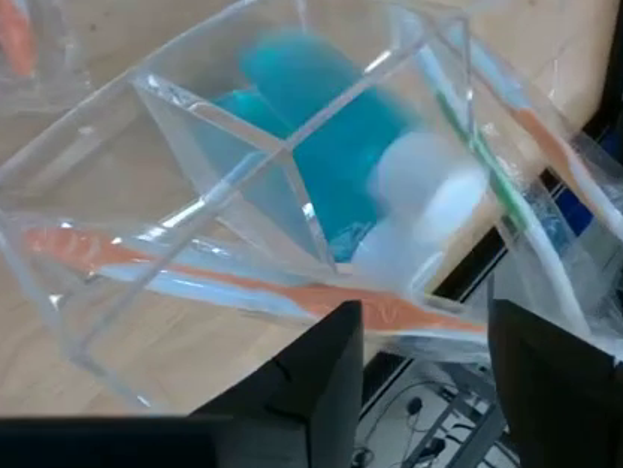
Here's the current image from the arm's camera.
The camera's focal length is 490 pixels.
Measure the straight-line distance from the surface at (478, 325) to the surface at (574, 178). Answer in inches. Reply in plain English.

Straight-line distance, the surface at (478, 325) to the surface at (574, 178): 2.7 inches.

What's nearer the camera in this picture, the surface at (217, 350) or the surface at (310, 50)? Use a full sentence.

The nearer to the camera, of the surface at (217, 350) and the surface at (310, 50), is the surface at (310, 50).

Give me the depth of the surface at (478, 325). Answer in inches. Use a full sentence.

The scene depth at the surface at (478, 325) is 5.3 inches.

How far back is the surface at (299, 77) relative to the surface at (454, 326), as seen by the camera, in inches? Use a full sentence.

Taking the surface at (454, 326) as the reference, the surface at (299, 77) is farther away by 0.9 inches.

